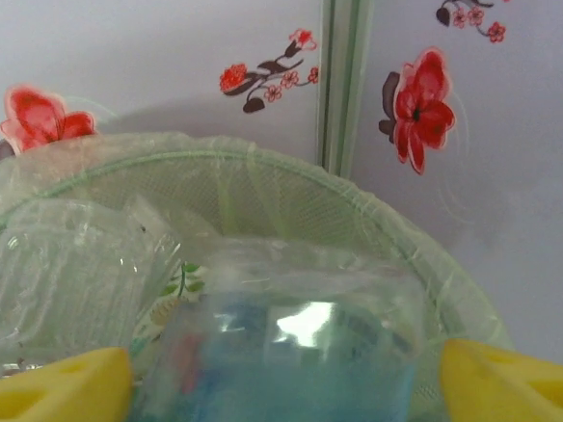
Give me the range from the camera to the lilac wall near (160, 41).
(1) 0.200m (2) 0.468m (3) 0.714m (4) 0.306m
4

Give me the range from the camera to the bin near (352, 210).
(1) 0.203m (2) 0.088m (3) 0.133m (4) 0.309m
1

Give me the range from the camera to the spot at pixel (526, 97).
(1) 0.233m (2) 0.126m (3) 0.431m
1

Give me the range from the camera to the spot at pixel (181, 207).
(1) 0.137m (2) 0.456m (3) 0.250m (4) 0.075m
3

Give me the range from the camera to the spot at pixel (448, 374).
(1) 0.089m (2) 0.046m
1

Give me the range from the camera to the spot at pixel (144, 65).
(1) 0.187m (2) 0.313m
2

